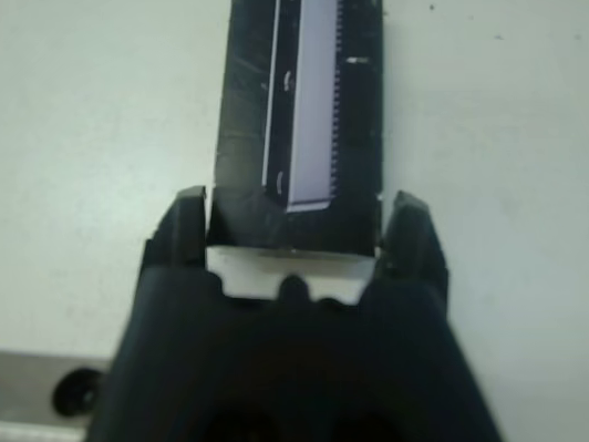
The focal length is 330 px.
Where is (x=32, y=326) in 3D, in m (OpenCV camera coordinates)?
(-0.098, 0.039, 0.114)

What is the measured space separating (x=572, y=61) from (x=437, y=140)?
0.233 feet

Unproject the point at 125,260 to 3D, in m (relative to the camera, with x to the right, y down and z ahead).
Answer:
(-0.065, 0.015, 0.121)

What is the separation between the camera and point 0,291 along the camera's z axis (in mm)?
117

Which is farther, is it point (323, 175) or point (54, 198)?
point (54, 198)

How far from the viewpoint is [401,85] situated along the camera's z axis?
14.0 centimetres

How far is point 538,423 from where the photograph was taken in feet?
0.367

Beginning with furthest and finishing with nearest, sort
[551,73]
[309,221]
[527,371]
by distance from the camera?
[551,73]
[527,371]
[309,221]

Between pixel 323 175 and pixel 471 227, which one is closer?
pixel 323 175

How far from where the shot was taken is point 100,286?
0.389 ft

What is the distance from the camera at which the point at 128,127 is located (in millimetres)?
134

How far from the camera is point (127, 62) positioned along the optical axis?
0.463 feet

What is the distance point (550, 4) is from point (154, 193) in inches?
7.61

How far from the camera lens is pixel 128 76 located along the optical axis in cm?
13.9

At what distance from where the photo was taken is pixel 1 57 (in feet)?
0.462

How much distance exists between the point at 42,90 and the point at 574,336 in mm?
232

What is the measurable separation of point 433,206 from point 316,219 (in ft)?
0.192

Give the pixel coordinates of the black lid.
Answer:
(300, 83)
